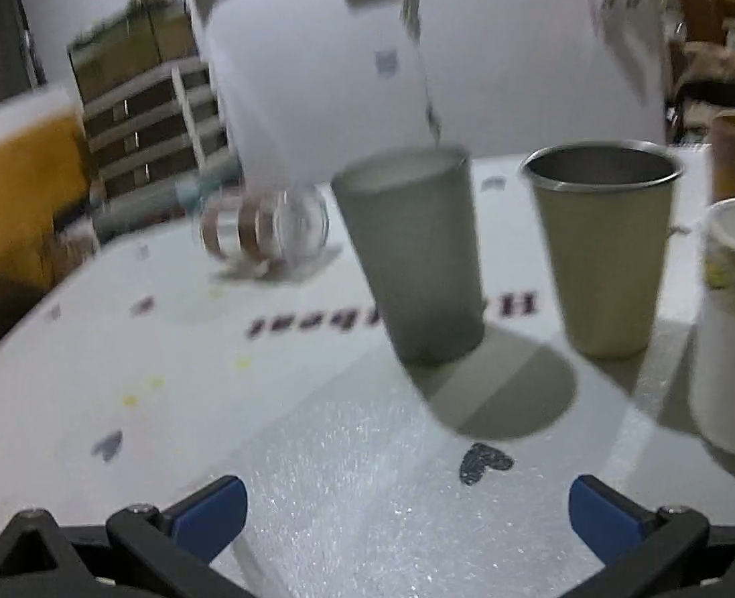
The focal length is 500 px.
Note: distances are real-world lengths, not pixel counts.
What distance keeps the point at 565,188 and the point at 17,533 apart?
22.6cm

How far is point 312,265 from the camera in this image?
1.551 feet

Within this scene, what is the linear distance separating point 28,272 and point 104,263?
0.70 m

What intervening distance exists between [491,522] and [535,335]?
13.6 centimetres

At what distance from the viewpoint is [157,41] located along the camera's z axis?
105.5 centimetres

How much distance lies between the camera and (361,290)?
40.4 centimetres

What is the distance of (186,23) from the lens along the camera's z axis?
3.814 feet

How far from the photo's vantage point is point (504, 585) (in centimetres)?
16.3

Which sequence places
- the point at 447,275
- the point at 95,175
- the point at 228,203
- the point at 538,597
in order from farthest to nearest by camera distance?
the point at 95,175
the point at 228,203
the point at 447,275
the point at 538,597

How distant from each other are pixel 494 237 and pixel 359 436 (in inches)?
9.42

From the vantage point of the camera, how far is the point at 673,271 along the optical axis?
311mm

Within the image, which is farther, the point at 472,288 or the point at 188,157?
the point at 188,157

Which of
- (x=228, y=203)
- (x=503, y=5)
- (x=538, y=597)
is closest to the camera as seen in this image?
(x=538, y=597)

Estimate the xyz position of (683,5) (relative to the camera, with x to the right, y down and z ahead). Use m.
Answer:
(1.939, -1.982, 2.327)

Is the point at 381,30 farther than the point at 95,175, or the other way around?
the point at 95,175

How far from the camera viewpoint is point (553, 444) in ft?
0.71

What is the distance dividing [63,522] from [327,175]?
1.20 meters

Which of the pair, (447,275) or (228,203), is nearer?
(447,275)

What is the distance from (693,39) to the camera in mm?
2400

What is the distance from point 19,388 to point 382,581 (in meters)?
0.48

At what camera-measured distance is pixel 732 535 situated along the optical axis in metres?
0.07

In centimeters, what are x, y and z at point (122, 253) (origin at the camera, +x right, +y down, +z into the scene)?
(-40.1, -8.2, 74.9)

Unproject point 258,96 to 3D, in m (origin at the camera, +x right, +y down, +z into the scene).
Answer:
(-0.306, -0.560, 1.278)
